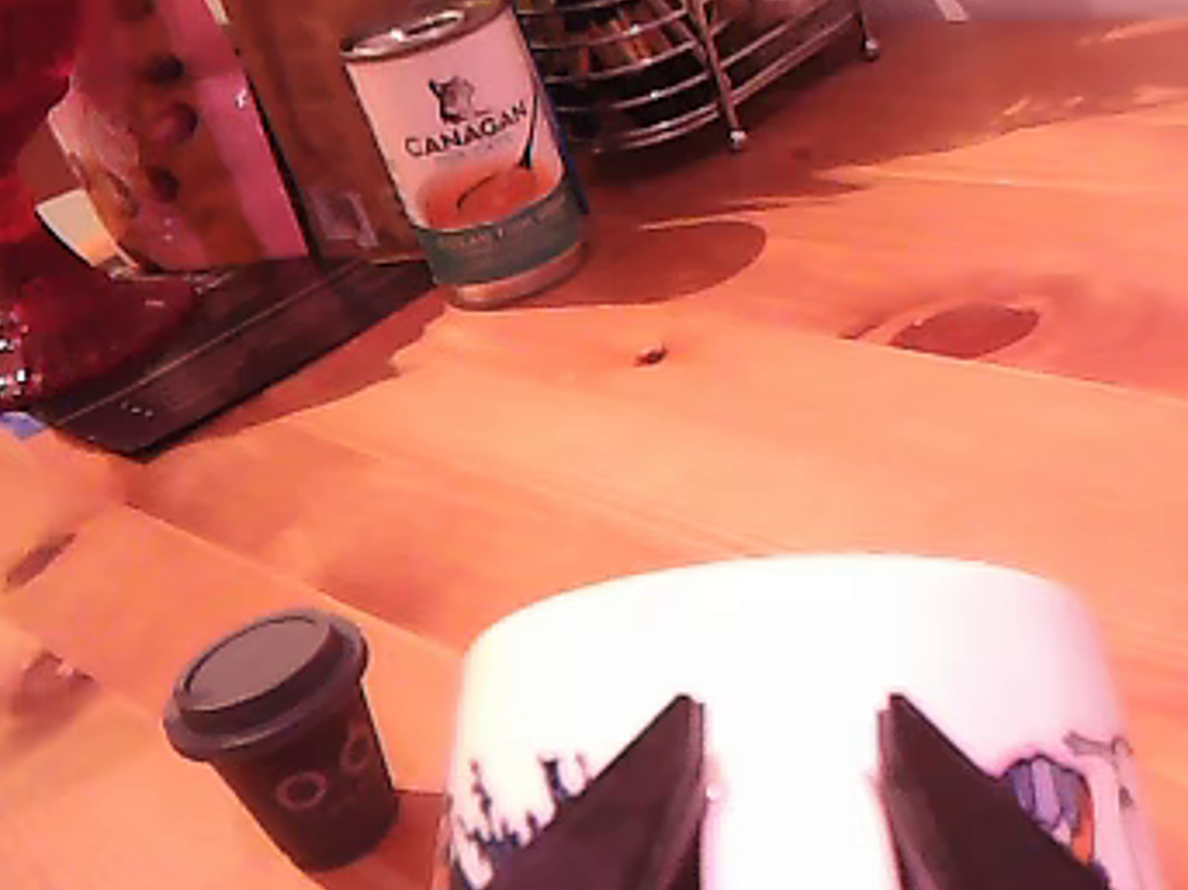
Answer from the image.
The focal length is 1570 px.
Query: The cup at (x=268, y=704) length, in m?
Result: Approx. 0.046 meters
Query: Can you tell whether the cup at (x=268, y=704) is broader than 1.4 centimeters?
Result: Yep
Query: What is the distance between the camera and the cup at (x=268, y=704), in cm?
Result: Approx. 27.3 centimeters
